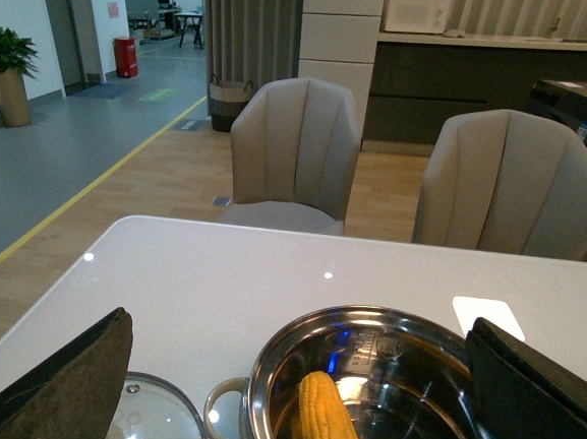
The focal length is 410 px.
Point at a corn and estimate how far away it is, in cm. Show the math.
Location: (331, 431)
Edges: (302, 433), (352, 422)
Apparent span = sqrt((352 - 302)^2 + (433 - 422)^2) = 51 px
Actual span: about 4.3 cm
Depth = focal length * actual span / apparent span = 410 * 4.3 / 51 = 34.6 cm
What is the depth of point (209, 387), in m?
0.513
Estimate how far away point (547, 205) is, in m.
1.112
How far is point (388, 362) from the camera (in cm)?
41.7
